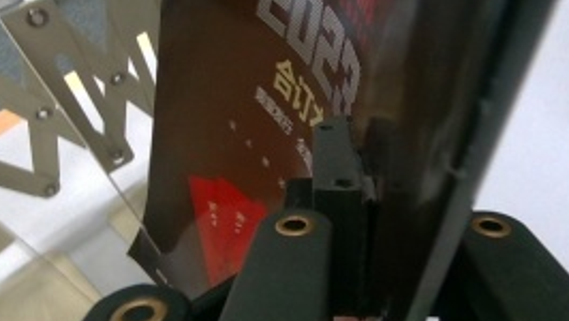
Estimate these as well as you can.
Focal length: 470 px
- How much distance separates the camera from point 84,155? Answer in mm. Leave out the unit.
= 364
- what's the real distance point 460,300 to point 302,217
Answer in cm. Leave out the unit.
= 2.9
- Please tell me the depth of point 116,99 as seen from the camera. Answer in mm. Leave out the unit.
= 298
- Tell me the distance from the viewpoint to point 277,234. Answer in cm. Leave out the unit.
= 7.4
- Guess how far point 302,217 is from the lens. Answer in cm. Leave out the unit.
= 7.8
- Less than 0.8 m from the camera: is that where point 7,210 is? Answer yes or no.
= Yes.
